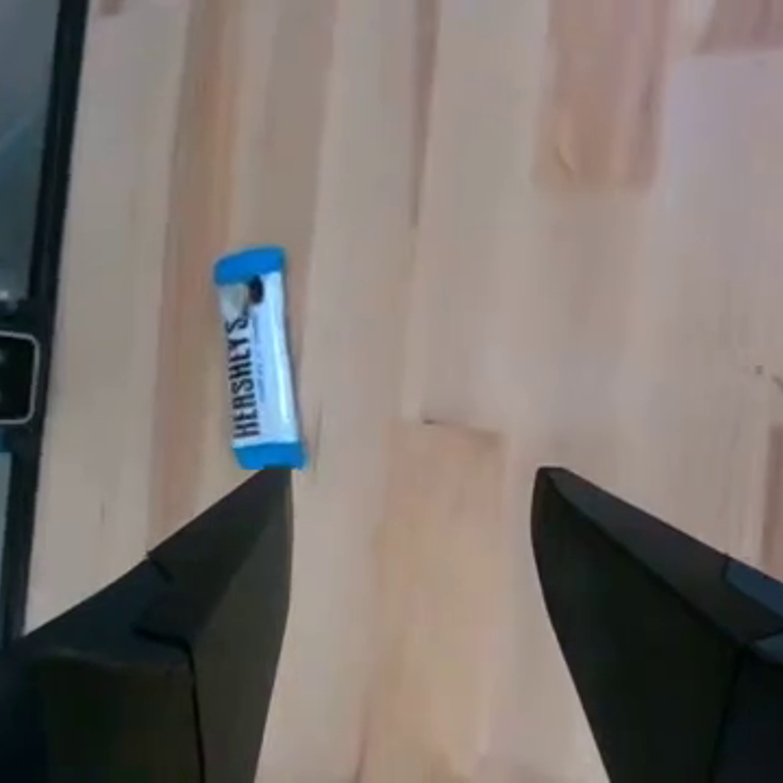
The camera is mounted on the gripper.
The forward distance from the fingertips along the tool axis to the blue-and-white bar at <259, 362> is 19 cm.
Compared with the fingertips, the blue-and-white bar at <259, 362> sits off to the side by 5 cm to the left.
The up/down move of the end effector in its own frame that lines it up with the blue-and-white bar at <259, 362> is 4 cm down.
